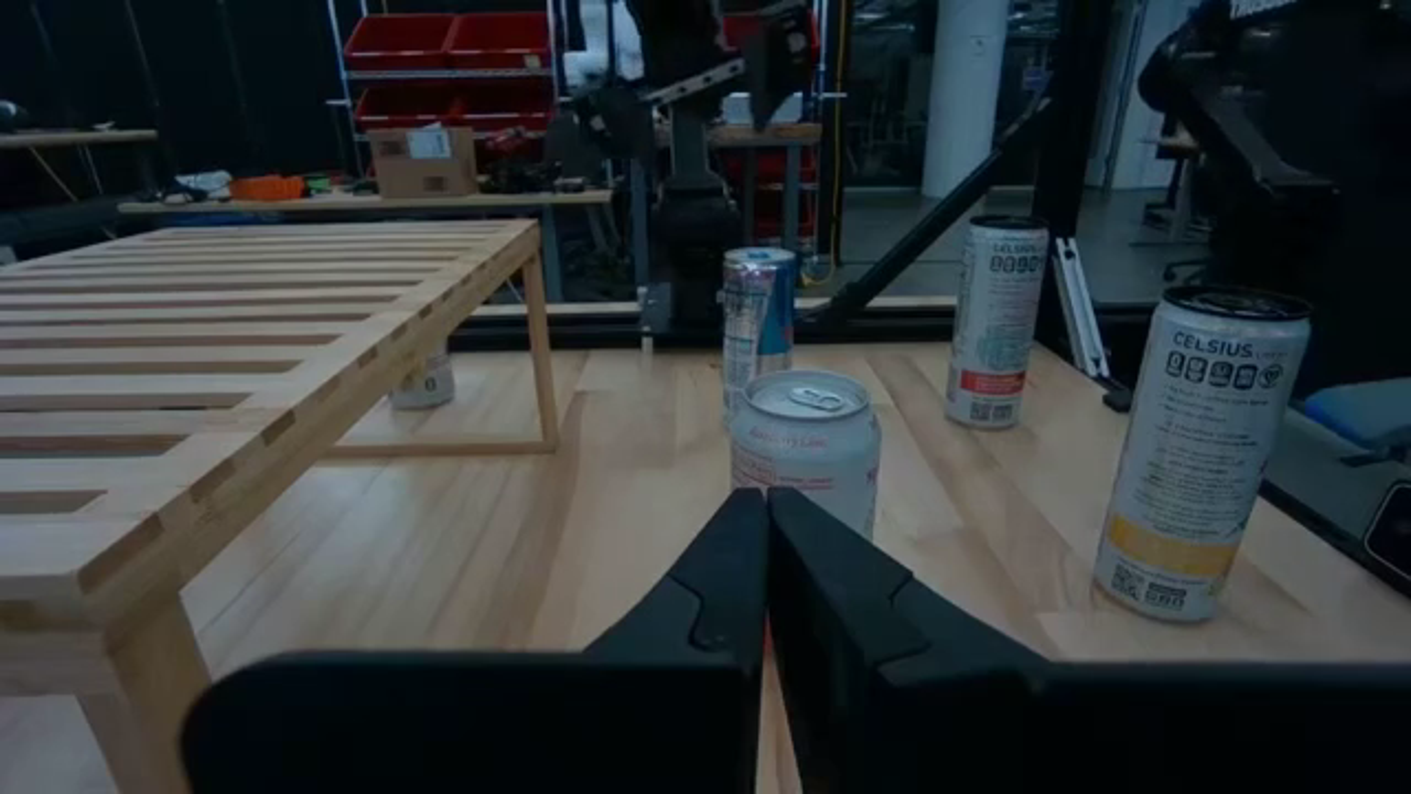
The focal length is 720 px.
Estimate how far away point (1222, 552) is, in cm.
33.3
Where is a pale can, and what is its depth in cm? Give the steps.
Location: (757, 296)
Opposite edges: (724, 335), (792, 335)
Size in the image = 792 - 724 = 68 px
Actual size ≈ 5.0 cm
Distance = focal length * actual size / size in the image = 720 * 5.0 / 68 = 52.9 cm
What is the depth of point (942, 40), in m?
4.403
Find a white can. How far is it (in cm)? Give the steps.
Location: (805, 433)
Opposite edges: (737, 412), (878, 465)
Size in the image = sqrt((878 - 737)^2 + (465 - 412)^2) = 151 px
Actual size ≈ 6.2 cm
Distance = focal length * actual size / size in the image = 720 * 6.2 / 151 = 29.6 cm
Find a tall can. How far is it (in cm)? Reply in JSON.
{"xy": [1226, 340], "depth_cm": 29.3}
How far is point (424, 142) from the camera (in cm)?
285.7
